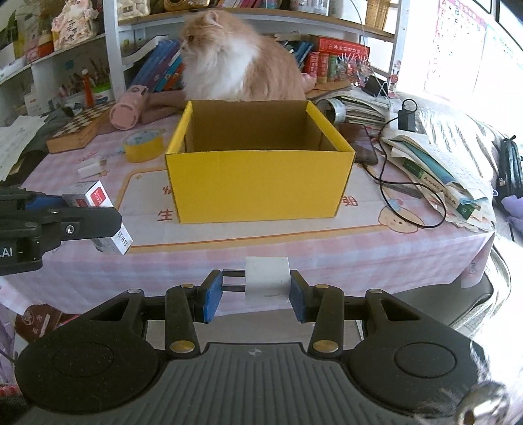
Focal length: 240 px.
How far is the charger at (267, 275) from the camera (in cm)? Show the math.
Real size ~ 2.4 cm
Edge pixels: (267, 257), (267, 297)
Size in the image = 297 - 257 = 40 px
Distance from the camera = focal length * real size / size in the image = 240 * 2.4 / 40 = 14.4 cm
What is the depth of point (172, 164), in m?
0.276
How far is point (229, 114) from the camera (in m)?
0.442
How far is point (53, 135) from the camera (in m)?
0.511
